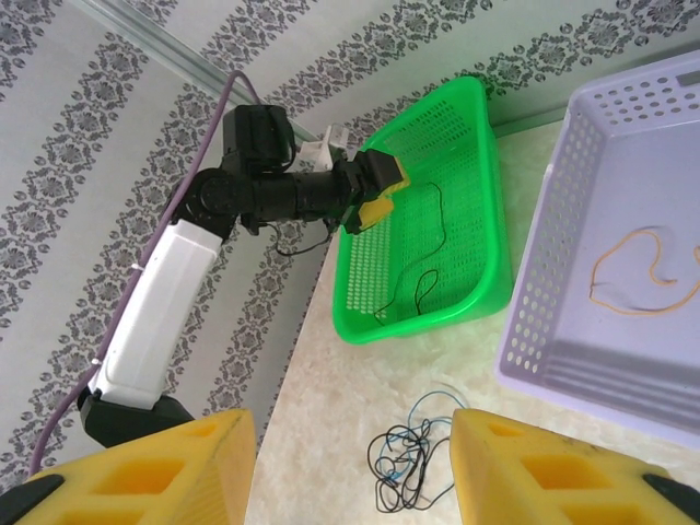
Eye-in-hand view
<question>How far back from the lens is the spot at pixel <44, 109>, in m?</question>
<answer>0.646 m</answer>
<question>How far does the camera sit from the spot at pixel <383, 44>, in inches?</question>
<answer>24.0 in</answer>
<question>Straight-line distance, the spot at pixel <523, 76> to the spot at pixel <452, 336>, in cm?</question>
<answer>36.6 cm</answer>
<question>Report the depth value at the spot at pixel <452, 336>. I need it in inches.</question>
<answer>22.4 in</answer>
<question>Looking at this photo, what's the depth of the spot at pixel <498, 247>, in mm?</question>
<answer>448 mm</answer>
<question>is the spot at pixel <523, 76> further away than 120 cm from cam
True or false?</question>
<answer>false</answer>
